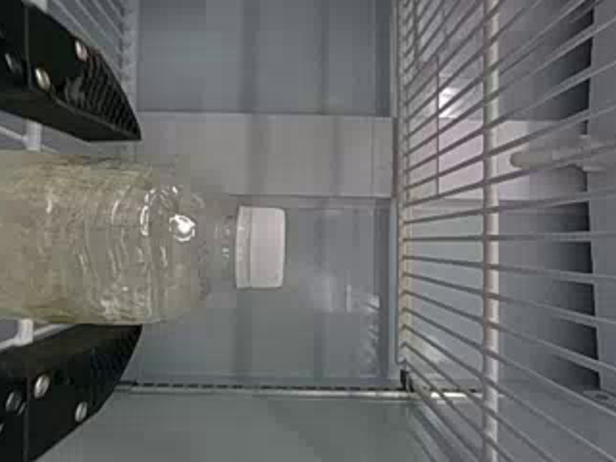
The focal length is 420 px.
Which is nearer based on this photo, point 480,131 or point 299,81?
point 480,131

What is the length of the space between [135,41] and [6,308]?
1.203ft

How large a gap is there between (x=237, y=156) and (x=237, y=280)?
0.289 meters

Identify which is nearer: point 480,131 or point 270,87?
point 480,131

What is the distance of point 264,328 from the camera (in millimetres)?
430

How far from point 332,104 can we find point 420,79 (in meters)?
0.091

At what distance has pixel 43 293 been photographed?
0.432 ft

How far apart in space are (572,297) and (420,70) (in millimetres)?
280

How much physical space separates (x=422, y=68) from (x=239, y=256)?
30.1 centimetres

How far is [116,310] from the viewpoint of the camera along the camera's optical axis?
0.462 feet

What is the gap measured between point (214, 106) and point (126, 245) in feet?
1.078

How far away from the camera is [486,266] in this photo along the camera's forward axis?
0.855 feet

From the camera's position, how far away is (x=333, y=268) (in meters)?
0.438

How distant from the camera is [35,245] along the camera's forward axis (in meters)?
0.124

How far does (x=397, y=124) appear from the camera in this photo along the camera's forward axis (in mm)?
431

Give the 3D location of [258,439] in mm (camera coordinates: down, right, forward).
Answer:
(152, -36, 302)

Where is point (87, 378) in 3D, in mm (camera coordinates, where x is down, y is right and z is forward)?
(49, -73, 134)

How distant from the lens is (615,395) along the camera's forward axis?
413mm

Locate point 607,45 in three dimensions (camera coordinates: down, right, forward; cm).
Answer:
(-18.2, 29.2, 42.5)

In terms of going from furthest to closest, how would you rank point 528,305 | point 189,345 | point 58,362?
point 189,345
point 528,305
point 58,362

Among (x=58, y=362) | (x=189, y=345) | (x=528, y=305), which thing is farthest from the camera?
(x=189, y=345)

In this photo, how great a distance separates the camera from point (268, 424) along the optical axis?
330 mm

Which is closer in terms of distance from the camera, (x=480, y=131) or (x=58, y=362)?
(x=58, y=362)
